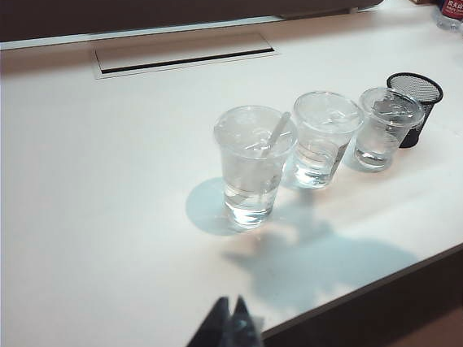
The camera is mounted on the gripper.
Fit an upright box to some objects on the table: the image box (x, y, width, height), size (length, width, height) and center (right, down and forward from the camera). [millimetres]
clear plastic cup: [214, 106, 83, 122]; [89, 74, 152]; [25, 3, 465] mm

